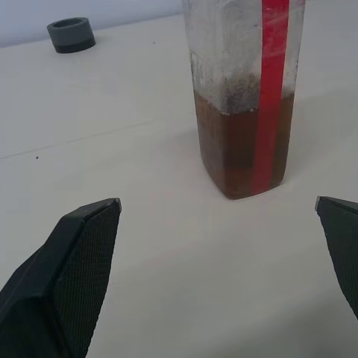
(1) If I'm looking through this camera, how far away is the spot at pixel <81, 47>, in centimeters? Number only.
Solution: 49.0
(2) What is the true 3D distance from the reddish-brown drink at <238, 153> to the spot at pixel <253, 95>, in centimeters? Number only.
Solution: 3.5
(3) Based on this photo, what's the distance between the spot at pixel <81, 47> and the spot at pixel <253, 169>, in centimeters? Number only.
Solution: 42.5
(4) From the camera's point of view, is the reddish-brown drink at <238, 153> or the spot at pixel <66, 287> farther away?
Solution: reddish-brown drink at <238, 153>
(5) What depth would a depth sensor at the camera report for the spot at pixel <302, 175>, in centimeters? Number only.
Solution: 20.6
